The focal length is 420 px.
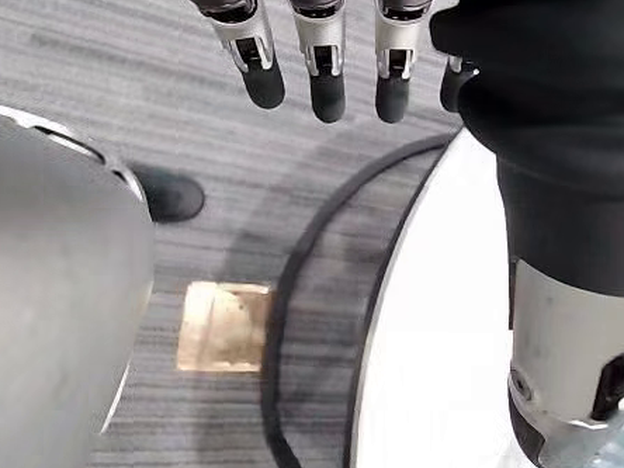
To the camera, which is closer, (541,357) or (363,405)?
(541,357)

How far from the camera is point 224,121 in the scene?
0.60 metres

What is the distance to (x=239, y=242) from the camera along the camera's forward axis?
0.60 meters

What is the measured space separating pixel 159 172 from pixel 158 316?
18.4 centimetres

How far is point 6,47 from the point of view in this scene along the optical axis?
557 millimetres

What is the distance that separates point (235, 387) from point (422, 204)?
0.41 meters

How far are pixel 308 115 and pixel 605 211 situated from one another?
1.969ft

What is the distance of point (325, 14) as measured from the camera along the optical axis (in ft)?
0.48

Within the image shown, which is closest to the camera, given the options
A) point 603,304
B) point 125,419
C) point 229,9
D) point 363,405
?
point 603,304

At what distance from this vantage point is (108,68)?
579 mm

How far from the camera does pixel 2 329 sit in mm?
120

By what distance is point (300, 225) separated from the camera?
616 mm

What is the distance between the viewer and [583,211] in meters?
0.06

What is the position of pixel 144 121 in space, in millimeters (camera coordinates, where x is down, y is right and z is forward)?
(-146, -214, 583)

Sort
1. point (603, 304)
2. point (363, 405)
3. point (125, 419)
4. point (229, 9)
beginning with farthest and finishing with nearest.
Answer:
point (125, 419) > point (363, 405) > point (229, 9) > point (603, 304)

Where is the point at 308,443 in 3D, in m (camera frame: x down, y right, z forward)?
(0.282, -0.002, 0.591)

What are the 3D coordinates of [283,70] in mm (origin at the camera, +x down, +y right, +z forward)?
(-238, -40, 626)

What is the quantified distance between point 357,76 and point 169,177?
0.32 m

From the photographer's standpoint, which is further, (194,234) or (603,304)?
(194,234)

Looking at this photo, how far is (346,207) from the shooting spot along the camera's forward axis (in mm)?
633

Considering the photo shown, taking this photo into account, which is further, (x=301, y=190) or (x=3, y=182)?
(x=301, y=190)

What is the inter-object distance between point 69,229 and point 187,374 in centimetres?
46.3

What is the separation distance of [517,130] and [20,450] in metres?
0.15
